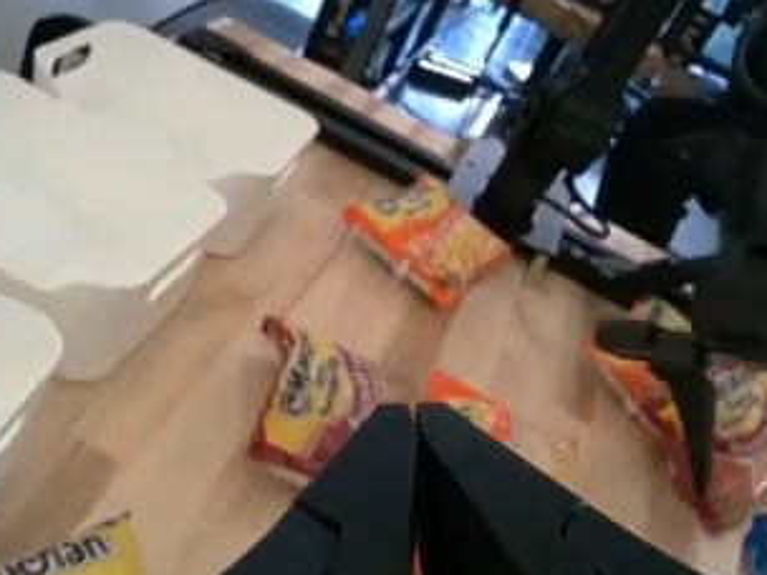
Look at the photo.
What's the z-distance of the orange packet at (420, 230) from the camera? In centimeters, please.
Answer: The depth is 70.2cm.
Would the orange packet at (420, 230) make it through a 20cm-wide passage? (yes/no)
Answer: Yes
